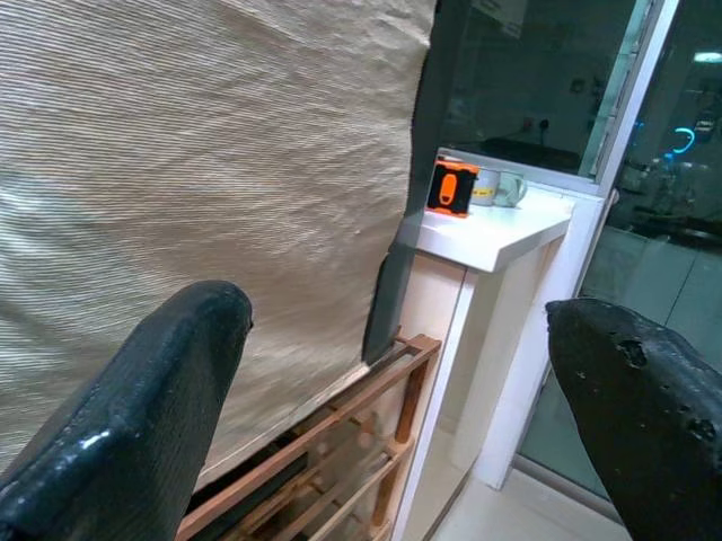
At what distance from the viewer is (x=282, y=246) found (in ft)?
1.019

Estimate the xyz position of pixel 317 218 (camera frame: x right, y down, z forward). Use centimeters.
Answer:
(-3.0, -3.5, 33.1)

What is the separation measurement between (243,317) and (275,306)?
24.2 cm

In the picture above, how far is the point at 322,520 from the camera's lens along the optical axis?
0.603 m

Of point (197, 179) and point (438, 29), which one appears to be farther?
point (438, 29)

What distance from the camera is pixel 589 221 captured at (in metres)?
0.948

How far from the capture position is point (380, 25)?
32.4cm

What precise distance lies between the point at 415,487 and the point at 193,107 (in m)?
0.727

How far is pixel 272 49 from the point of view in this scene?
0.253m

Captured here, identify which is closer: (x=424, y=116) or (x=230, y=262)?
(x=230, y=262)

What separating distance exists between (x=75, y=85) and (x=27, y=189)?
0.049m

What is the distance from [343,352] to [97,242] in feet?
0.904

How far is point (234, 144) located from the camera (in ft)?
0.835

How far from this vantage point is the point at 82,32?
0.608 ft

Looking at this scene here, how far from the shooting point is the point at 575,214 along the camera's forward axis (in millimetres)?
956

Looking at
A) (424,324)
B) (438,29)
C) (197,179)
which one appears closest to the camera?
(197,179)

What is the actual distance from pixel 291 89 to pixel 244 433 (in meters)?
0.252

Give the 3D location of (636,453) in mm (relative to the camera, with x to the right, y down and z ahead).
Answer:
(45, 30, 72)

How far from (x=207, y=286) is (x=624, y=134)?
1026 millimetres

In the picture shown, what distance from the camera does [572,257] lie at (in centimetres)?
97.7

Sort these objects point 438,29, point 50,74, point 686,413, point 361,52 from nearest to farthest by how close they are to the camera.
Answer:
point 686,413
point 50,74
point 361,52
point 438,29

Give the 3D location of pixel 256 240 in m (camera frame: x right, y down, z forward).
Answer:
(-0.065, -0.016, 0.291)

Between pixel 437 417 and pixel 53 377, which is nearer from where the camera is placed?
pixel 53 377
